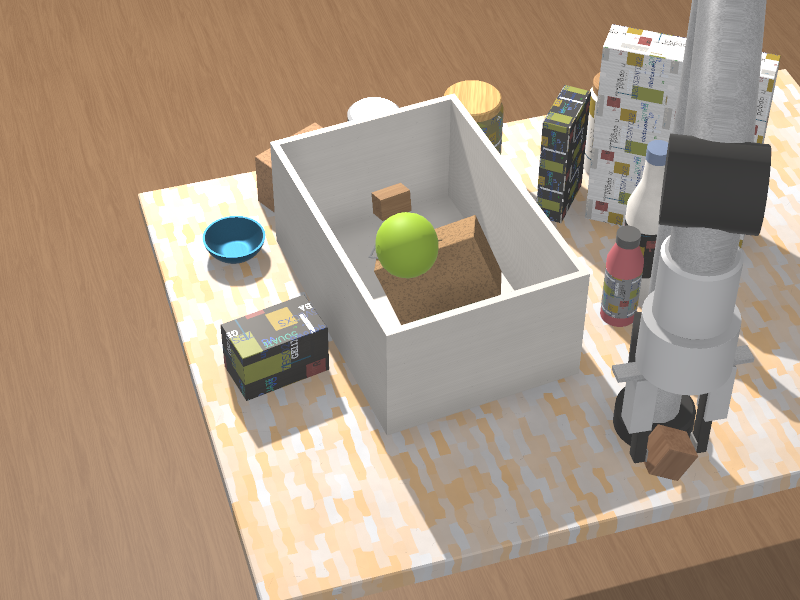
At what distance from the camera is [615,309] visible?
2.113 meters

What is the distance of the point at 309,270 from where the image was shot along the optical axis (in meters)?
2.127

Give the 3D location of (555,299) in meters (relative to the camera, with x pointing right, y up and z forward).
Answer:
(0.183, 0.001, 1.961)

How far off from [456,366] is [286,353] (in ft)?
0.692

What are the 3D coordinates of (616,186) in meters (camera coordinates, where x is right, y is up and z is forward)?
(0.290, 0.152, 2.228)

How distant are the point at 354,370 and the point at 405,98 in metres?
1.556

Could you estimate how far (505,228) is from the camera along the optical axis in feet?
7.033

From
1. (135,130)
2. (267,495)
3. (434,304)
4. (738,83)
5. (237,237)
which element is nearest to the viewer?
(738,83)

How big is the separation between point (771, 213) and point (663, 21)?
60.07 inches

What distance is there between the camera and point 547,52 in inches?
143.47

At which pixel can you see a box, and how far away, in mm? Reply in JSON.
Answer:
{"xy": [563, 152], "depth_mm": 2192}

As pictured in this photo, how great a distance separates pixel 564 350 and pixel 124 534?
976 millimetres

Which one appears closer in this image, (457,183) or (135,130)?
(457,183)

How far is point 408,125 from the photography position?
2.197 meters

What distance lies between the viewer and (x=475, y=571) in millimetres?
2640

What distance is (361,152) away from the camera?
2194mm

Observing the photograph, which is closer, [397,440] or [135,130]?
[397,440]

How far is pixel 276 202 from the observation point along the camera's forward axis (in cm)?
218.9
